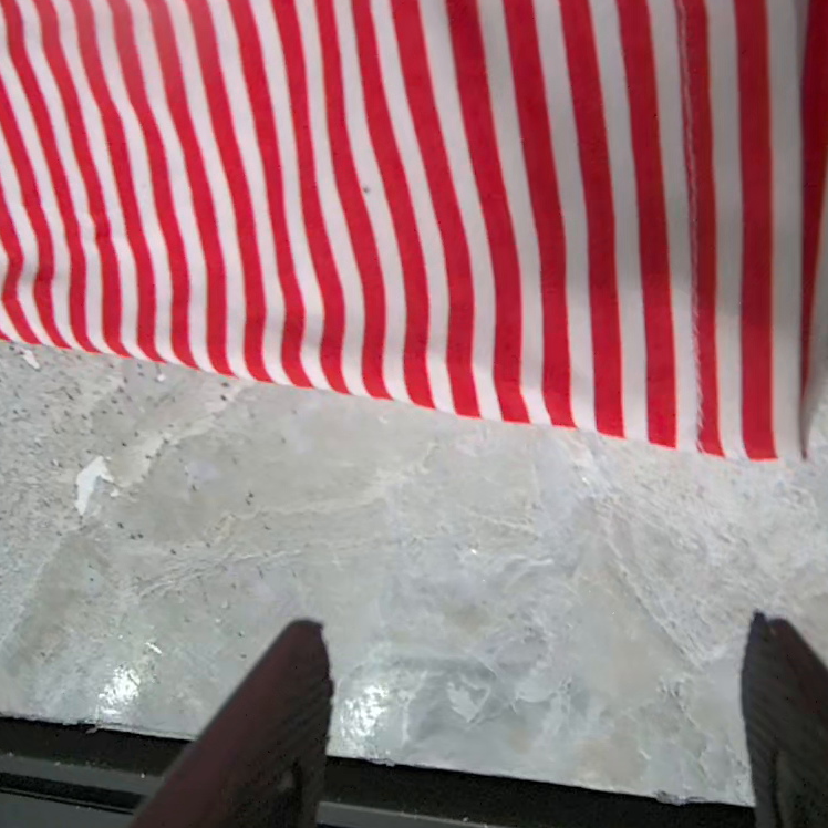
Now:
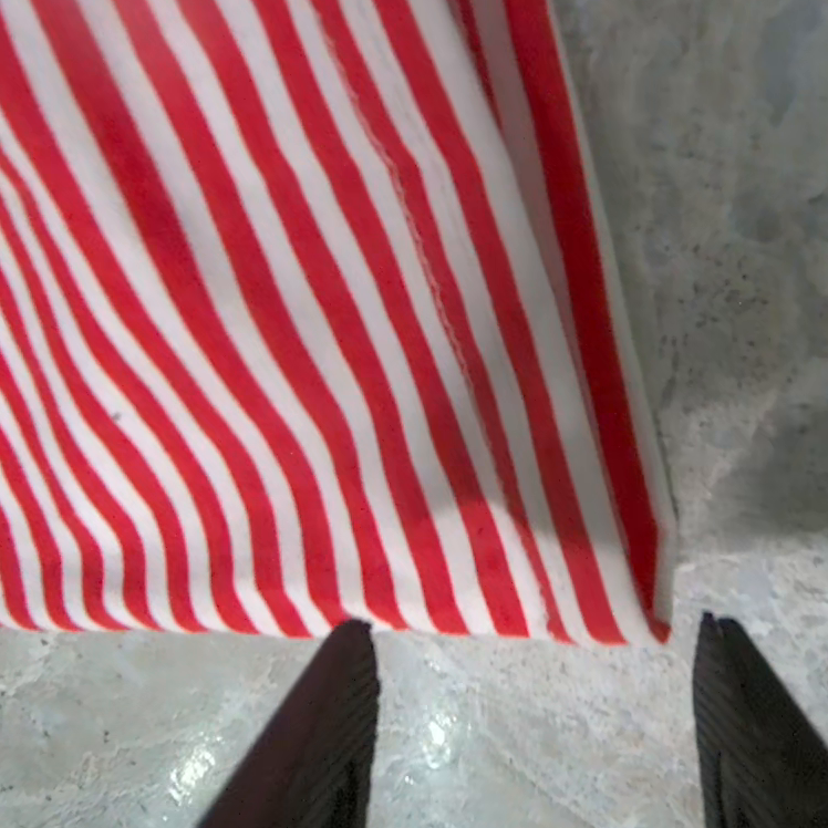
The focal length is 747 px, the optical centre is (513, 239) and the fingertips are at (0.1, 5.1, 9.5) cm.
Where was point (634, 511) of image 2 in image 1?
[807, 349]
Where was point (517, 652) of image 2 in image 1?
[662, 468]
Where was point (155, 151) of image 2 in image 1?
out of view
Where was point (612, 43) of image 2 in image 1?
out of view
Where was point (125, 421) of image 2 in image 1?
[371, 196]
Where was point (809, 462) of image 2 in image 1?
out of view
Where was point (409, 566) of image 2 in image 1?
[587, 365]
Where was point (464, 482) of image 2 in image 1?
[657, 298]
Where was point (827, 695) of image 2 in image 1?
out of view
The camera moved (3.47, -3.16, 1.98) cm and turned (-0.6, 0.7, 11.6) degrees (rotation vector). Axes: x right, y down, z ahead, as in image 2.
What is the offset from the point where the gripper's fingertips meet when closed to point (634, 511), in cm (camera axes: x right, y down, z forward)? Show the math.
Match in image 1: (807, 349)
Lens distortion: small
Without the rotation = (807, 349) rotated by (0.6, -0.7, -11.6) degrees = (811, 281)
Shift in y = 281 - 511 = -230 px
Pixels from centre = 281 - 239 = 42 px
Depth = (focal length · move down - pixels from centre · move ahead) / shift = (747 · (-3.16) - 42 · 1.98) / (-230) = (-2360.52 - 83.16) / (-230) = -2443.68 / (-230) = 10.6 cm
Right of the camera ≈ 1.7 cm
Down from the camera ≈ 3.6 cm
From the fingertips = (right, down, depth) - fingertips = (1.7, 3.6, 10.6) - (0.1, 5.1, 9.5) = (1.6, -1.5, 1.1) cm
Between the fingers? no
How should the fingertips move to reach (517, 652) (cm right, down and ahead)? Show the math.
Match in image 1: (662, 468)
Lens distortion: small
Without the rotation = (662, 468) rotated by (0.6, -0.7, -11.6) degrees = (694, 425)
Shift in y = 425 - 652 = -227 px
Pixels from centre = 425 - 239 = 186 px
Depth = (focal length · move down - pixels from centre · move ahead) / shift = (747 · (-3.16) - 186 · 1.98) / (-227) = (-2360.52 - 368.28) / (-227) = -2728.8 / (-227) = 12.0 cm
Right of the camera ≈ 0.1 cm
Down from the camera ≈ 6.2 cm
From the fingertips = (right, down, depth) - fingertips = (0.1, 6.2, 12.0) - (0.1, 5.1, 9.5) = (0.0, 1.1, 2.5) cm
Between the fingers? no
